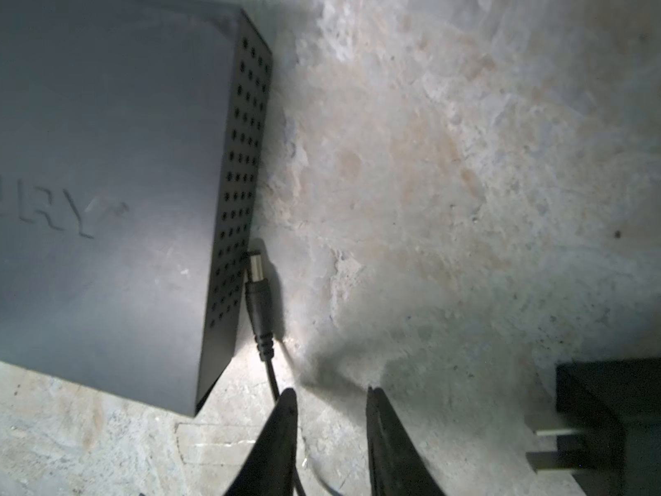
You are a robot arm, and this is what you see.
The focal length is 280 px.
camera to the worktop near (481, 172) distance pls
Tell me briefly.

The depth is 8.4 centimeters.

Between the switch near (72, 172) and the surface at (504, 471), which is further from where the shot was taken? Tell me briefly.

Looks like the surface at (504, 471).

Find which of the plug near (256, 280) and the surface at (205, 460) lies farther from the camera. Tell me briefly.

My answer is the surface at (205, 460).

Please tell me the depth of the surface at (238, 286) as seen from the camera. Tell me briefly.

Looks like 9.6 centimeters.

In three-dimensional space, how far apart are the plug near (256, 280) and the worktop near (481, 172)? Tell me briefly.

My estimate is 7.8 centimeters.

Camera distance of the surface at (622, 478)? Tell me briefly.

Depth: 7.5 centimeters.

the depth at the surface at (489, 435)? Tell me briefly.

Looks like 10.2 centimeters.

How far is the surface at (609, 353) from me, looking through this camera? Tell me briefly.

Looks like 9.1 centimeters.

